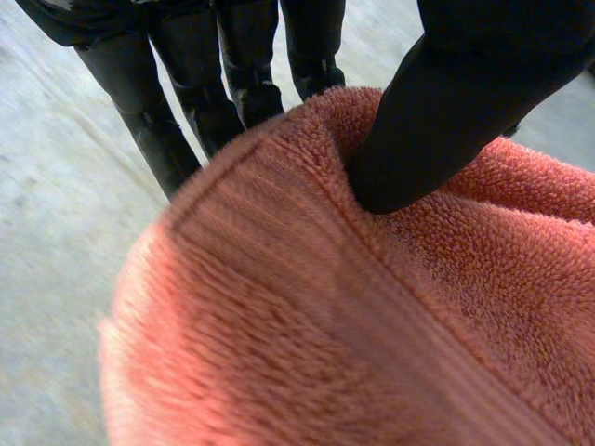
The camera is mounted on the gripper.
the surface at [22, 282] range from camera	57 centimeters
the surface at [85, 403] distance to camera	53 centimeters
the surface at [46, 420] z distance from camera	52 centimeters
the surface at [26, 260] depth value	58 centimeters
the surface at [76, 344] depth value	56 centimeters
